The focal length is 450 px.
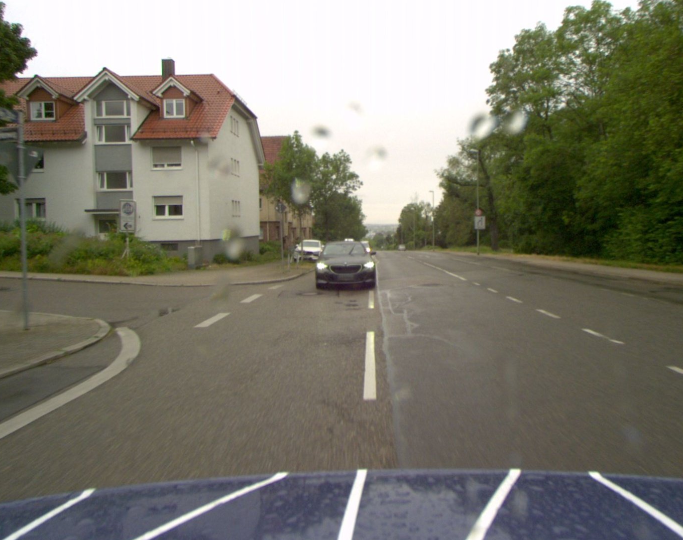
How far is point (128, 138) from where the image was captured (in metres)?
25.3

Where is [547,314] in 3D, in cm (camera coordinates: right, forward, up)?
(364, 787, -77)

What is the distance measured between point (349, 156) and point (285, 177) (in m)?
16.9

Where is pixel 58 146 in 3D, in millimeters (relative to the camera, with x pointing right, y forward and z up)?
(-15311, 25074, 6758)

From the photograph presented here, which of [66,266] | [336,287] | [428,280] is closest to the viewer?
[428,280]

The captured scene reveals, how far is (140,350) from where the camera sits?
7.56m

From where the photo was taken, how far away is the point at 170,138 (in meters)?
24.2

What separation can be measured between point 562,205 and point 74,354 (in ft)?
118

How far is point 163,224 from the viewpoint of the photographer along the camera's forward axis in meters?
25.3

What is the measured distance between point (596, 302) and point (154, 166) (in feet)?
76.2

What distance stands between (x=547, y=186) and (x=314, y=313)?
27795mm

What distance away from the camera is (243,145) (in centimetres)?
3145

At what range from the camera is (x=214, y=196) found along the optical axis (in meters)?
25.5

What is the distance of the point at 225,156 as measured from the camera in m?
27.5

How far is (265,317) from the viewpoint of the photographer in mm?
10063

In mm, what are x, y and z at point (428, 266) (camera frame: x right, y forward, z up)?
(3927, 20129, 188)

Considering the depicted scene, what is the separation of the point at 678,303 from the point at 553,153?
26.9 metres

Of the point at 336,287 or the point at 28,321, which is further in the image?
the point at 336,287

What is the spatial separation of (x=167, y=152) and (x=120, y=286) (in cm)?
1184

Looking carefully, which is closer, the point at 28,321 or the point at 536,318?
the point at 536,318

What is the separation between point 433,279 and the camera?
14.3m

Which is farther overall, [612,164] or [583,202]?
[583,202]

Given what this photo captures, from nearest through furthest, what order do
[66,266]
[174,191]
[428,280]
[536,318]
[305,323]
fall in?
[536,318] < [305,323] < [428,280] < [66,266] < [174,191]
